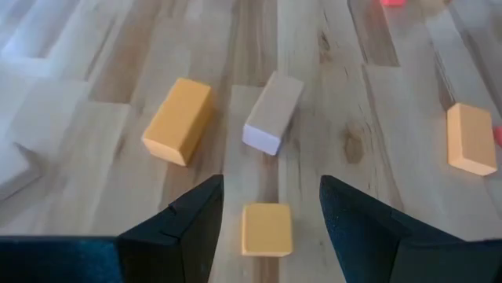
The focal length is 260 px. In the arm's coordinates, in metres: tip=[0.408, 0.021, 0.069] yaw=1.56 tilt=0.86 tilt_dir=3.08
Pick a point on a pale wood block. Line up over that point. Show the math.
Pale wood block: pixel (20, 171)
Where the gripper would land: (264, 218)
Error right in the image ≈ -0.170 m
Error up in the image ≈ 0.032 m
Image right, in the arm's axes = (cos(yaw), sin(yaw)) = (cos(1.56), sin(1.56)) = (0.011, 1.000)
Image up, in the arm's axes = (-sin(yaw), cos(yaw)) = (-1.000, 0.011)
Move = error right × image right + error up × image up = -0.170 × (0.011, 1.000) + 0.032 × (-1.000, 0.011) = (-0.034, -0.170) m
Target = tip + move = (0.408, 0.021) + (-0.034, -0.170) = (0.374, -0.149) m
Distance to move = √((-0.034)² + (-0.170)²) = 0.173 m
Lined up to begin with (within 0.02 m)? 0.173 ≥ 0.02, so no
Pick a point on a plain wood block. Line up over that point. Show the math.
Plain wood block: pixel (267, 122)
Where the gripper would land: (264, 218)
Error right in the image ≈ 0.003 m
Error up in the image ≈ 0.071 m
Image right, in the arm's axes = (cos(yaw), sin(yaw)) = (cos(1.56), sin(1.56)) = (0.011, 1.000)
Image up, in the arm's axes = (-sin(yaw), cos(yaw)) = (-1.000, 0.011)
Move = error right × image right + error up × image up = 0.003 × (0.011, 1.000) + 0.071 × (-1.000, 0.011) = (-0.071, 0.004) m
Target = tip + move = (0.408, 0.021) + (-0.071, 0.004) = (0.337, 0.025) m
Distance to move = √((-0.071)² + 0.004²) = 0.071 m
Lined up to begin with (within 0.02 m)? 0.071 ≥ 0.02, so no
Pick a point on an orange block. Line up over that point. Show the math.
Orange block: pixel (173, 133)
Where the gripper would land: (264, 218)
Error right in the image ≈ -0.065 m
Error up in the image ≈ 0.058 m
Image right, in the arm's axes = (cos(yaw), sin(yaw)) = (cos(1.56), sin(1.56)) = (0.011, 1.000)
Image up, in the arm's axes = (-sin(yaw), cos(yaw)) = (-1.000, 0.011)
Move = error right × image right + error up × image up = -0.065 × (0.011, 1.000) + 0.058 × (-1.000, 0.011) = (-0.059, -0.064) m
Target = tip + move = (0.408, 0.021) + (-0.059, -0.064) = (0.349, -0.043) m
Distance to move = √((-0.059)² + (-0.064)²) = 0.087 m
Lined up to begin with (within 0.02 m)? 0.087 ≥ 0.02, so no
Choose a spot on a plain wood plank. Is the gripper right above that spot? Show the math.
Plain wood plank: pixel (34, 38)
Where the gripper would land: (264, 218)
Error right in the image ≈ -0.225 m
Error up in the image ≈ 0.178 m
Image right, in the arm's axes = (cos(yaw), sin(yaw)) = (cos(1.56), sin(1.56)) = (0.011, 1.000)
Image up, in the arm's axes = (-sin(yaw), cos(yaw)) = (-1.000, 0.011)
Move = error right × image right + error up × image up = -0.225 × (0.011, 1.000) + 0.178 × (-1.000, 0.011) = (-0.180, -0.223) m
Target = tip + move = (0.408, 0.021) + (-0.180, -0.223) = (0.228, -0.202) m
Distance to move = √((-0.180)² + (-0.223)²) = 0.287 m
Lined up (within 0.02 m)? 0.287 ≥ 0.02, so no
